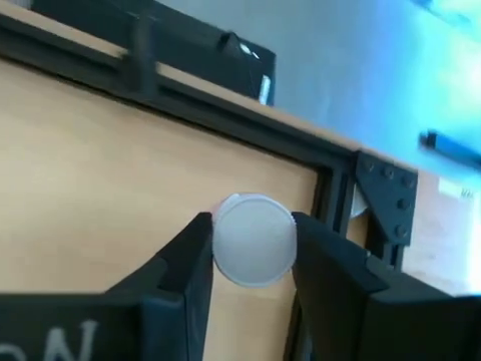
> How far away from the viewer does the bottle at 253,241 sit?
9.2 cm
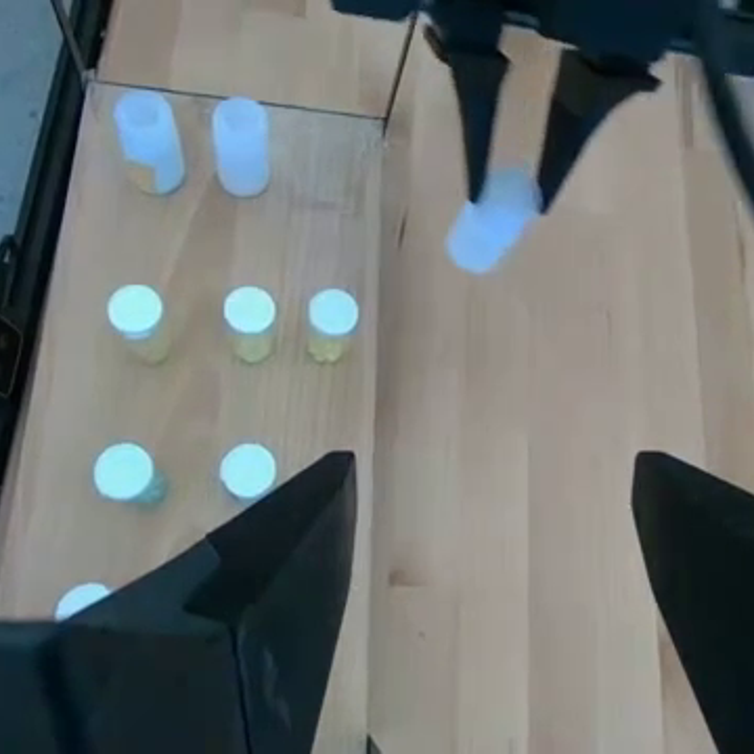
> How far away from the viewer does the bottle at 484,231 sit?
33.9 cm
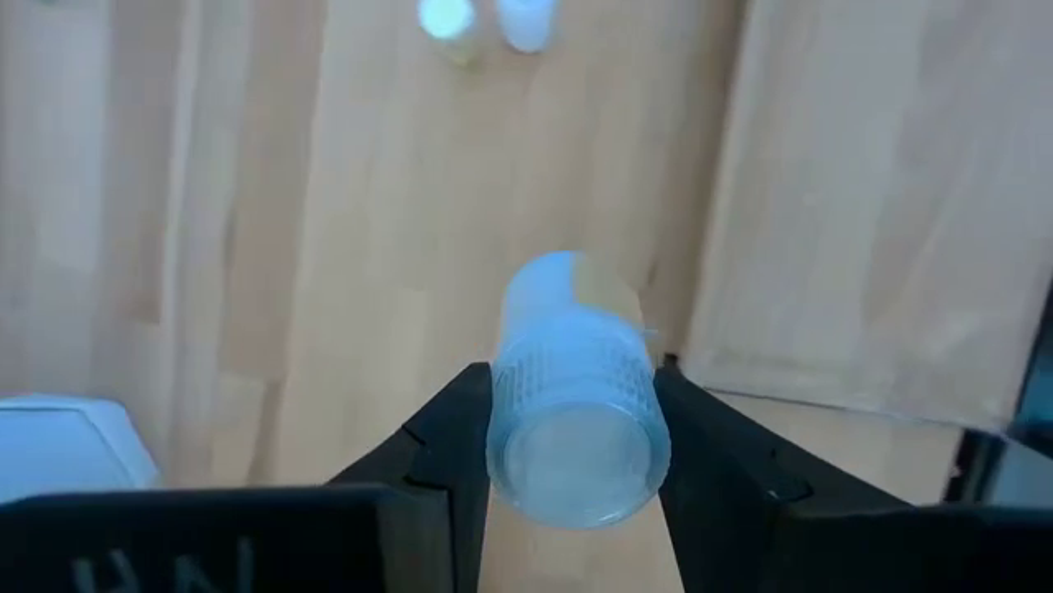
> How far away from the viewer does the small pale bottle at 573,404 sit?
8.4 cm
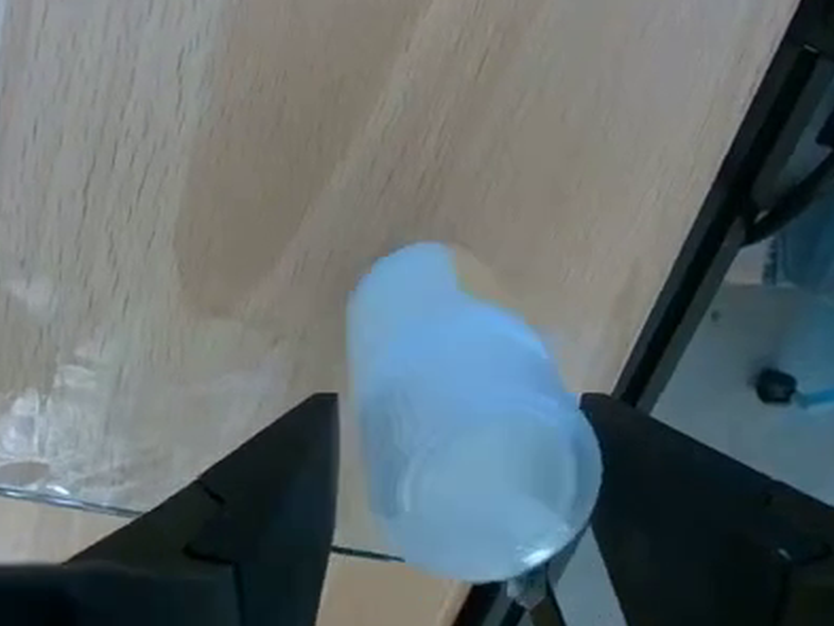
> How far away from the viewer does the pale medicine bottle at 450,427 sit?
9.2 cm
